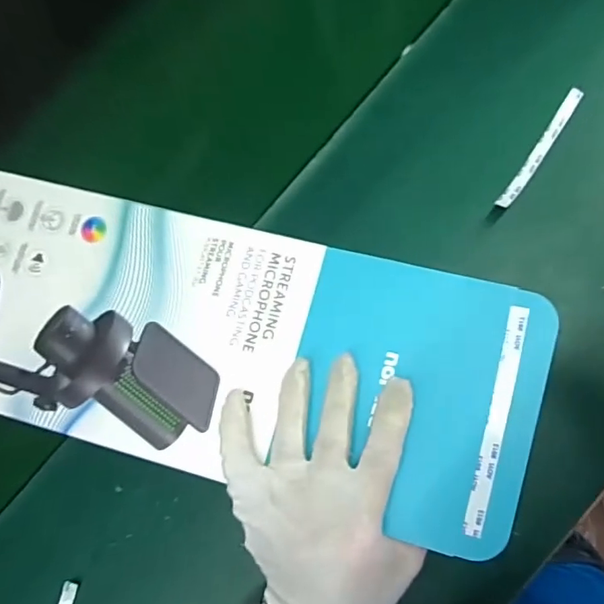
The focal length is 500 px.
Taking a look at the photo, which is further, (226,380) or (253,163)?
(253,163)

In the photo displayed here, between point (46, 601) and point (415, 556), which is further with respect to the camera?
point (46, 601)

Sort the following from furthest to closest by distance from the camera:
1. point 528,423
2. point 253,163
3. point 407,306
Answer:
point 253,163 > point 407,306 > point 528,423

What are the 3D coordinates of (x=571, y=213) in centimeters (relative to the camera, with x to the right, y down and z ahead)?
(21.7, -7.0, 38.7)

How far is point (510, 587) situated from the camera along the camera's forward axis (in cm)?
33.0

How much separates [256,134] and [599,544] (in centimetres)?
106.7

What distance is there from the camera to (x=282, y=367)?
29.0 cm

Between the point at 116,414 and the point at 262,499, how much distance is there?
0.11m

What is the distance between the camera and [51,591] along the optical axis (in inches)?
15.99

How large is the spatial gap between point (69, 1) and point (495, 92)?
643 millimetres

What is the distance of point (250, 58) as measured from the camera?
2.991 feet

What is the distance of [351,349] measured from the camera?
28.1 cm

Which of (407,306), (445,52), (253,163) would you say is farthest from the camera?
(253,163)

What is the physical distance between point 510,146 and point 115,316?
32.4cm

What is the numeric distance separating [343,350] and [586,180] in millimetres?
260

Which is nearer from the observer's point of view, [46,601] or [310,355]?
[310,355]

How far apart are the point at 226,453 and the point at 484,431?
0.459 feet

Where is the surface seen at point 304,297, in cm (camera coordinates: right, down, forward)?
(0.3, -0.1, 29.7)

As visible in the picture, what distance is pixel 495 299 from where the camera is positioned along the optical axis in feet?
0.87

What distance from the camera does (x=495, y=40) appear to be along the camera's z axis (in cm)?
42.3

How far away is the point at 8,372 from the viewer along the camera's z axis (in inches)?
13.00

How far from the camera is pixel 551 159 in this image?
1.298ft

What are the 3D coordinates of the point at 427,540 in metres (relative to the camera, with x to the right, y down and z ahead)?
(0.066, 0.125, 0.243)
